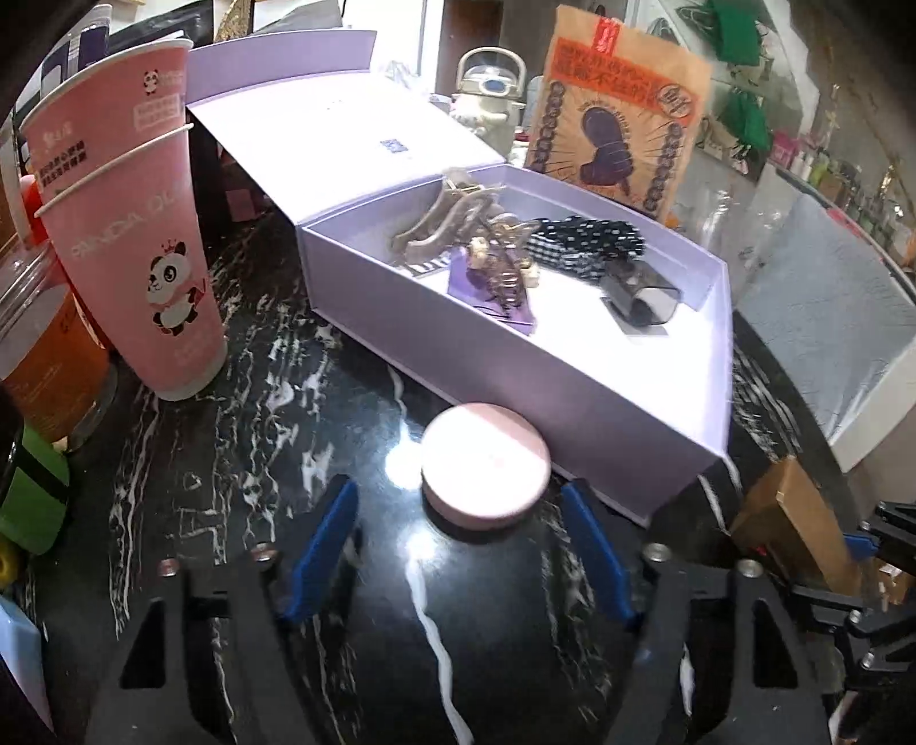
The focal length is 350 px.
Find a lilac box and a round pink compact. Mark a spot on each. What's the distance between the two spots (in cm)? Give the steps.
Lilac box: at (348, 151), depth ≈ 19.9 cm
Round pink compact: at (485, 459), depth ≈ 12.9 cm
Gap in the image plane ≈ 21.2 cm
Depth gap = 19.9 - 12.9 = 7.0 cm
Distance = √(gap in the image plane² + depth gap²) = √(21.2² + 7.0²) = 22.3 cm
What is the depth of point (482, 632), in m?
0.106
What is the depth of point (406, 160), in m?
0.220
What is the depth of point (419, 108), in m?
0.264
